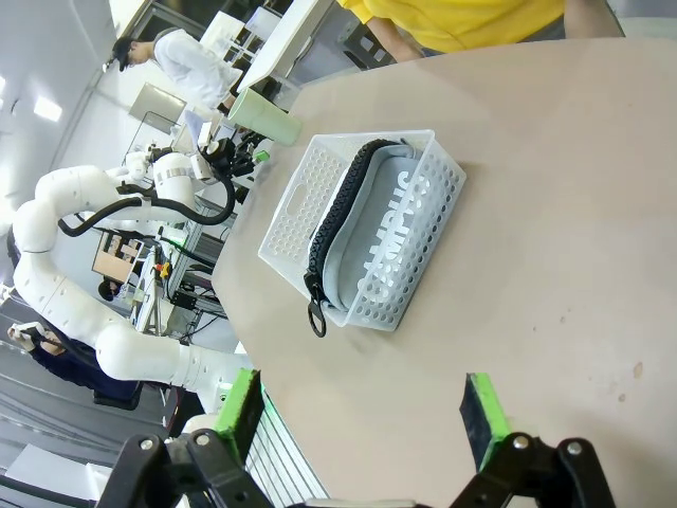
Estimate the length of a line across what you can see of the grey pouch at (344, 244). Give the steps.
Actual size ≈ 21.5 cm
Edge pixels: (309, 321), (392, 142)
Size in pixels = sqrt((392 - 309)^2 + (321 - 142)^2) = 197 px
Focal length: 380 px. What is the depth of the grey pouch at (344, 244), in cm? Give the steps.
Distance from the camera = focal length * actual size / size in pixels = 380 * 21.5 / 197 = 41.5 cm
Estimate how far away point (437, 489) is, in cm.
29.2
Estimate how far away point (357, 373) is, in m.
0.43
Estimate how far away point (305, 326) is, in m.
0.56
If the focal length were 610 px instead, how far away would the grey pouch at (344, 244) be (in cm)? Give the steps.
Distance from the camera = focal length * actual size / size in pixels = 610 * 21.5 / 197 = 66.6 cm
